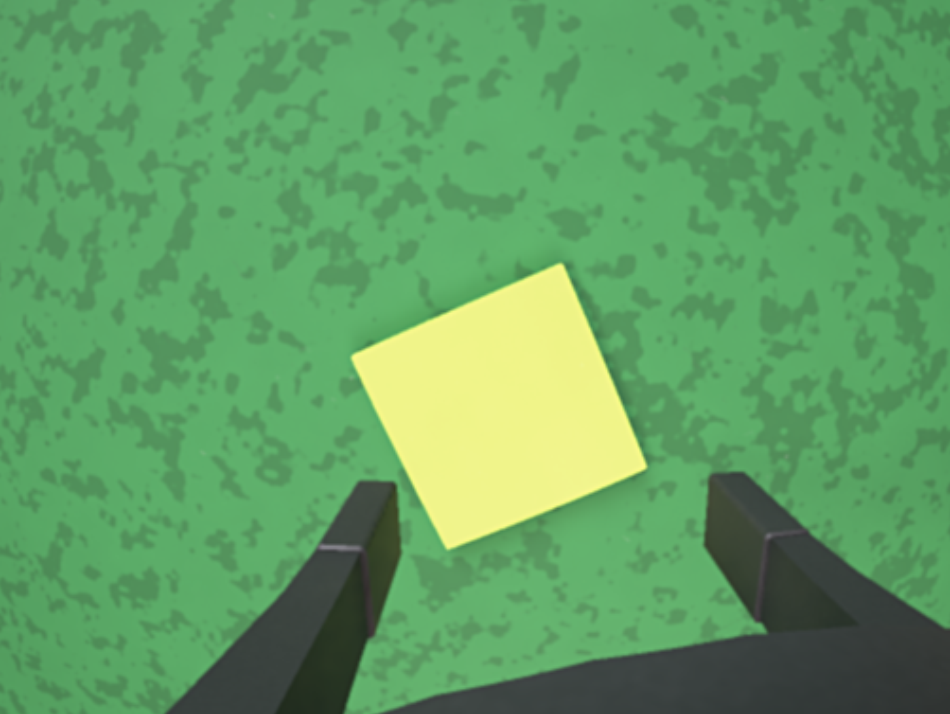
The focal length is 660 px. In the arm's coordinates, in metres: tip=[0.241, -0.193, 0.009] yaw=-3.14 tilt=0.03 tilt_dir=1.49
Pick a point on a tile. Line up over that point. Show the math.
Tile: pixel (502, 408)
Spot straight below the gripper: (536, 413)
Error right in the image ~ -0.012 m
Error up in the image ~ 0.002 m
Image right, in the arm's axes = (cos(yaw), sin(yaw)) = (cos(-3.14), sin(-3.14)) = (-1.000, -0.002)
Image up, in the arm's axes = (-sin(yaw), cos(yaw)) = (0.002, -1.000)
Move = error right * image right + error up * image up = -0.012 * (-1.000, -0.002) + 0.002 * (0.002, -1.000) = (0.012, -0.002) m
Target = tip + move = (0.241, -0.193) + (0.012, -0.002) = (0.253, -0.195) m
Distance to move = sqrt(0.012**2 + (-0.002)**2) = 0.012 m
Lined up already (within 0.02 m)? 0.012 < 0.02, so yes
